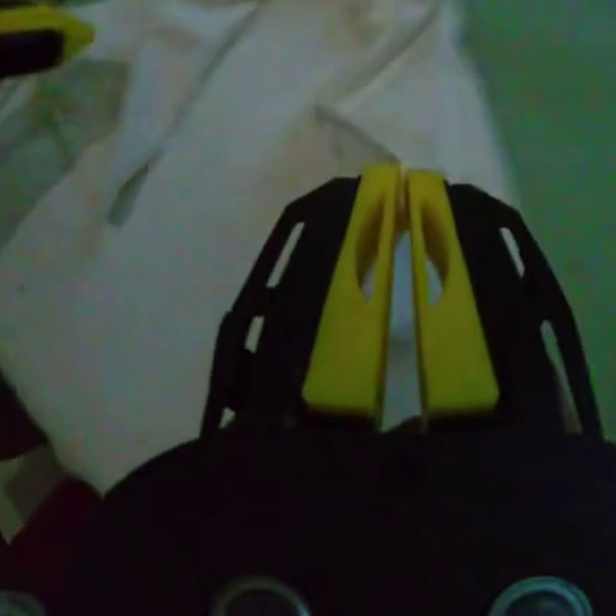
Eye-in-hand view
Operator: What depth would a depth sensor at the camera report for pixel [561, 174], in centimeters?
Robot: 33.3 cm
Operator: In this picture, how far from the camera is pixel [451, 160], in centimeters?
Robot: 34.0 cm
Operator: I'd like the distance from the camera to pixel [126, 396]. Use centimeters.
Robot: 38.4 cm
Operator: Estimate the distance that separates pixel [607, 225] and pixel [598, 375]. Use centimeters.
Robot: 16.9 cm
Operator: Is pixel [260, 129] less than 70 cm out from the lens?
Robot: Yes
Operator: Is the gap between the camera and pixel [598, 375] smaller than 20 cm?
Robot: No
